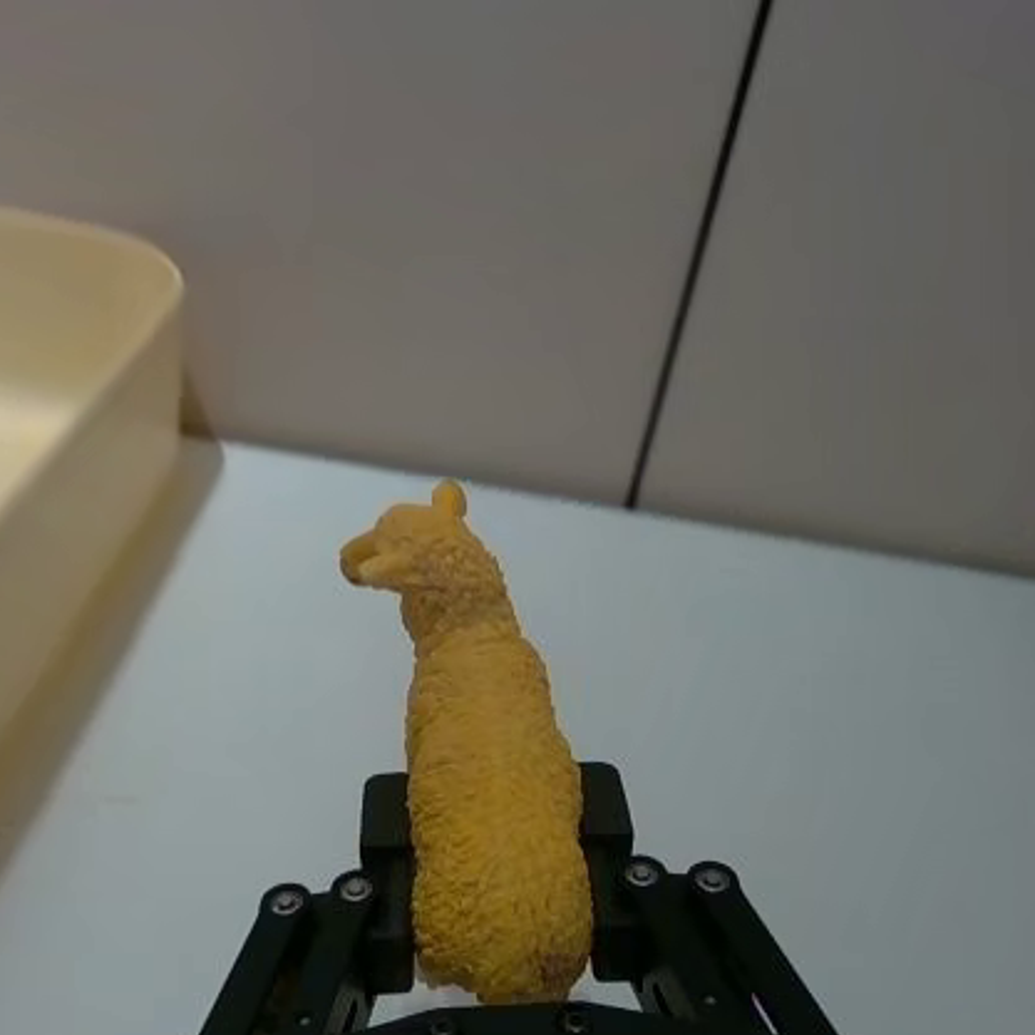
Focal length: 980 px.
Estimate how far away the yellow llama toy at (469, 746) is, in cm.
16.5
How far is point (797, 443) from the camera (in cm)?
38.7
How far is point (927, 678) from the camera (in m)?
0.355
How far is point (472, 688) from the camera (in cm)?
16.5
